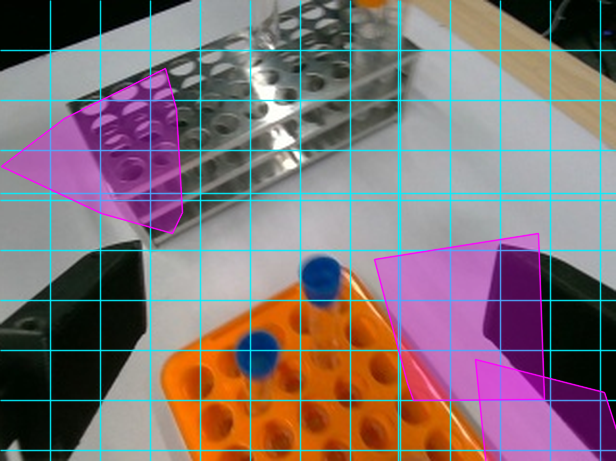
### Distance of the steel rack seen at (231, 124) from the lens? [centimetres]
~28.4 cm.

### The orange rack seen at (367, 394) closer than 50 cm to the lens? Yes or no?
Yes.

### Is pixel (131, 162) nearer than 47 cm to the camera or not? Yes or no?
Yes.

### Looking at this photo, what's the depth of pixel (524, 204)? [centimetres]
~33.4 cm.

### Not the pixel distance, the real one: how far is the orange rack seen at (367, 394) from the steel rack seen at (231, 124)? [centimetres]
~19.0 cm.

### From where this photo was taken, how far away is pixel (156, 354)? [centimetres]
~27.3 cm.

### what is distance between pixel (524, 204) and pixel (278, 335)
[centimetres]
~22.2 cm.

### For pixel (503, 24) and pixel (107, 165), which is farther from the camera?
Pixel (503, 24).

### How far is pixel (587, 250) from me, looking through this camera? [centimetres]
~31.4 cm.

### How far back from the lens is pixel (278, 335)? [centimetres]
~23.5 cm.

